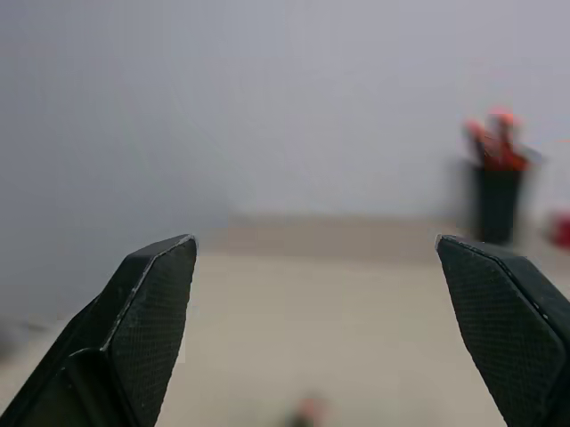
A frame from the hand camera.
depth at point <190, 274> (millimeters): 98
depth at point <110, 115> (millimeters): 841
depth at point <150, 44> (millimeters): 771
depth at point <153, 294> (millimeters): 71
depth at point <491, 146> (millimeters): 501
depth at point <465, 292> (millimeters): 88
